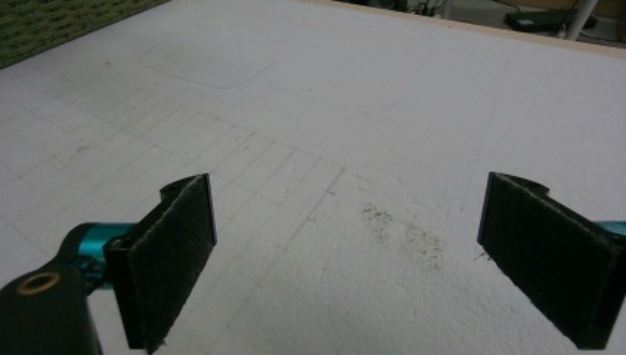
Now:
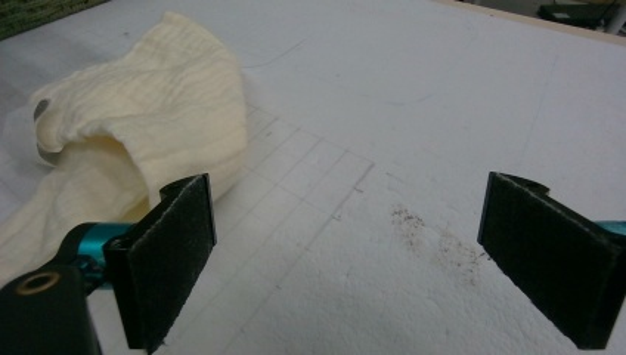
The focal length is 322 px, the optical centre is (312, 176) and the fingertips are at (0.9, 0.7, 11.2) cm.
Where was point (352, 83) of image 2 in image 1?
[322, 96]
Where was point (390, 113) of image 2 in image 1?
[358, 121]
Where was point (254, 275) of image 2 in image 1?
[237, 276]
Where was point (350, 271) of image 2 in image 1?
[326, 266]
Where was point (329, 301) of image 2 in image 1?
[307, 293]
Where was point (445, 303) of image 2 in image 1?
[412, 288]
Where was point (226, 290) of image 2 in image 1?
[212, 291]
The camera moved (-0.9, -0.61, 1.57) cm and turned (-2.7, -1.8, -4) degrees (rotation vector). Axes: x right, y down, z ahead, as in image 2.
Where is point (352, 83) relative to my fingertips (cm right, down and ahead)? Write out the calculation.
Match in image 1: (322, 96)
Lens distortion: small
With the camera's turn undone = (322, 96) rotated by (2.7, 1.8, 4) degrees = (339, 81)
Parallax in x = 339 − 352 = -13 px
Pixels from centre = 339 − 312 = 27 px
Depth = (focal length × move right − pixels from centre × move ahead) ÷ parallax = (322 × (-0.9) − 27 × 1.57) ÷ (-13) = (-289.8 − 42.39) ÷ (-13) = -332.19 ÷ (-13) = 25.6 cm
Right of the camera = (x − centre x) × depth ÷ focal length = (352 − 312) × 25.6 ÷ 322 = 3.2 cm
Down from the camera = (y − centre y) × depth ÷ focal length = (83 − 176) × 25.6 ÷ 322 = -7.4 cm
From the fingertips = (right, down, depth) − fingertips = (3.2, -7.4, 25.6) − (0.9, 0.7, 11.2) = (2.3, -8.1, 14.4) cm
Between the fingers? no
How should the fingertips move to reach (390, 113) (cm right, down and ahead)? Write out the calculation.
Match in image 1: (358, 121)
Lens distortion: small
With the camera's turn undone = (358, 121) rotated by (2.7, 1.8, 4) degrees = (373, 109)
Parallax in x = 373 − 390 = -17 px
Pixels from centre = 373 − 312 = 61 px
Depth = (focal length × move right − pixels from centre × move ahead) ÷ parallax = (322 × (-0.9) − 61 × 1.57) ÷ (-17) = (-289.8 − 95.77) ÷ (-17) = -385.57 ÷ (-17) = 22.7 cm
Right of the camera = (x − centre x) × depth ÷ focal length = (390 − 312) × 22.7 ÷ 322 = 5.5 cm
Down from the camera = (y − centre y) × depth ÷ focal length = (113 − 176) × 22.7 ÷ 322 = -4.4 cm
From the fingertips = (right, down, depth) − fingertips = (5.5, -4.4, 22.7) − (0.9, 0.7, 11.2) = (4.6, -5.1, 11.5) cm
Between the fingers? no
